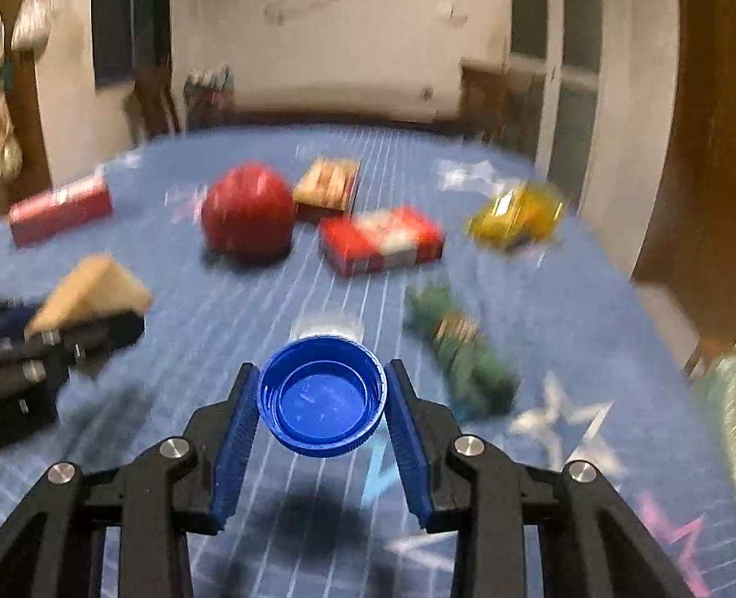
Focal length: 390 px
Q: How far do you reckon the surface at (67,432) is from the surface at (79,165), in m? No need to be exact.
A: Somewhere around 1.60m.
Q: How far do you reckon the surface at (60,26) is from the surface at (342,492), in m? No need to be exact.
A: Somewhere around 1.75m.
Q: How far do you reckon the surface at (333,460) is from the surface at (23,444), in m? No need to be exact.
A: Somewhere around 0.16m.
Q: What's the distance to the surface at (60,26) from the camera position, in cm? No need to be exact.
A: About 84cm from the camera.
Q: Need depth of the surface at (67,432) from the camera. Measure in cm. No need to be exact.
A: Depth: 14cm.
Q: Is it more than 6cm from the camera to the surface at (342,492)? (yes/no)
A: yes
